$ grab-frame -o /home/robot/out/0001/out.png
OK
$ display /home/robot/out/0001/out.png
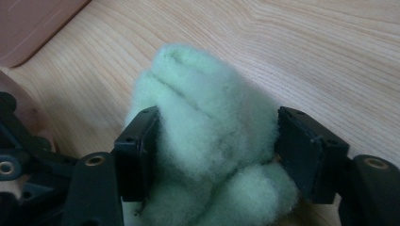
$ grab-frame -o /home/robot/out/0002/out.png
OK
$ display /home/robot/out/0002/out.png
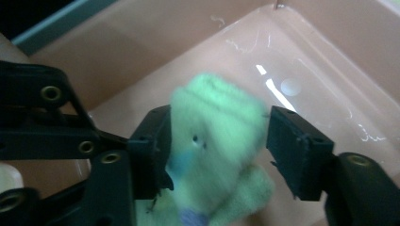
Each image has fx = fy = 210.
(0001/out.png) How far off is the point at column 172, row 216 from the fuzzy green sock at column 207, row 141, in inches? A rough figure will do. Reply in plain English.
The segment joining the fuzzy green sock at column 207, row 141 and the point at column 172, row 216 has a length of 1 inch.
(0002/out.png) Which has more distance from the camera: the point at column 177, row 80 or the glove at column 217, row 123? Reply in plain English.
Of the glove at column 217, row 123 and the point at column 177, row 80, the more distant from the viewpoint is the point at column 177, row 80.
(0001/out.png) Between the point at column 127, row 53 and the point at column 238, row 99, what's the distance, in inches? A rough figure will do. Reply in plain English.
The distance separating the point at column 127, row 53 and the point at column 238, row 99 is roughly 5 inches.
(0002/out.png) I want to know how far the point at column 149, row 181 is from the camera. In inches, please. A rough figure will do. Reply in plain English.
Measured from the camera, the point at column 149, row 181 is 3 inches away.
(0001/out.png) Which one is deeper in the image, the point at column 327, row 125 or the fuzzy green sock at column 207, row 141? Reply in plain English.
Between the fuzzy green sock at column 207, row 141 and the point at column 327, row 125, the object deeper in the scene is the point at column 327, row 125.
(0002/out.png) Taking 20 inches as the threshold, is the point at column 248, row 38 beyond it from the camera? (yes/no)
No
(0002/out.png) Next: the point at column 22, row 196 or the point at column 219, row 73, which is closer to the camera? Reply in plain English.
From the camera's viewpoint, the closer of the point at column 22, row 196 and the point at column 219, row 73 is the point at column 22, row 196.
